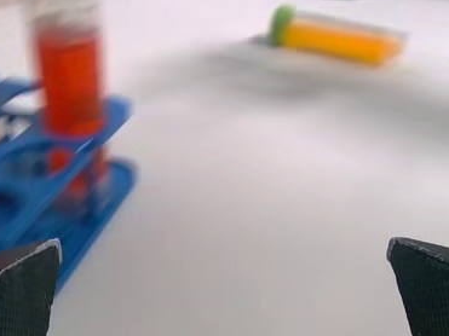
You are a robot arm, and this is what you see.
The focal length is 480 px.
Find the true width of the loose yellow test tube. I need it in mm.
32 mm.
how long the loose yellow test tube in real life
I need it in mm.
114 mm.
